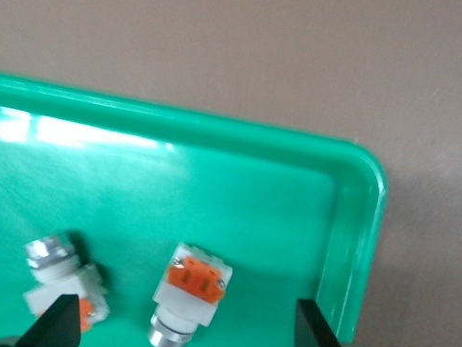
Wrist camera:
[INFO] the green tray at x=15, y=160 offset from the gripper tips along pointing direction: 93 mm
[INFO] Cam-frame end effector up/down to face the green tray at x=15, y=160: Up
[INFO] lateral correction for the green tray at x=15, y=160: 124 mm to the left
